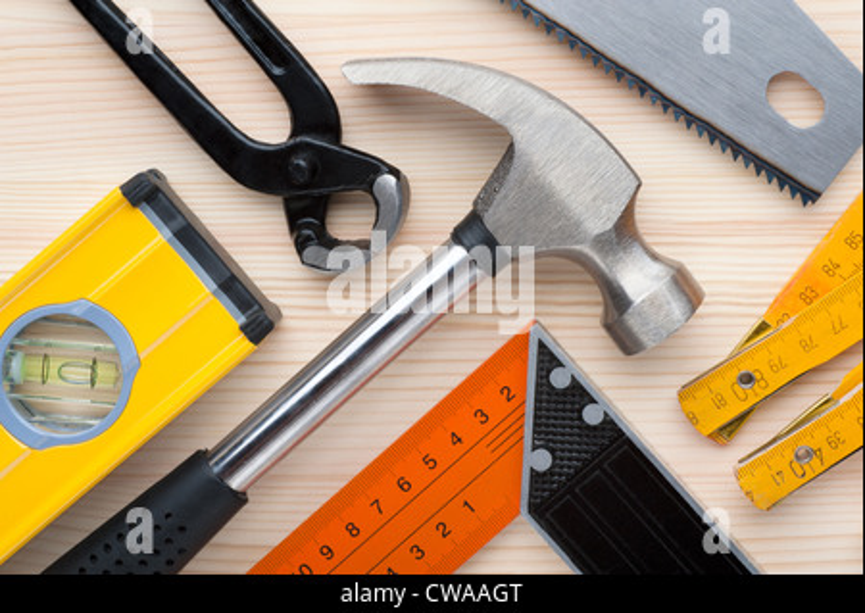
Along the camera's viewing axis, the hammer is 16 in out.
From the lens, the black rubber grip is about 17 in away.
Straight-line distance, the hammer handle seen at (281,419) to the hammer seen at (508,210): 4 in.
From the viewpoint of this photo, the hammer handle seen at (281,419) is 17 in away.
From the look of it, the hammer head is 16 in from the camera.
The spot at pixel (100,364) has a depth from the camera of 17 in.
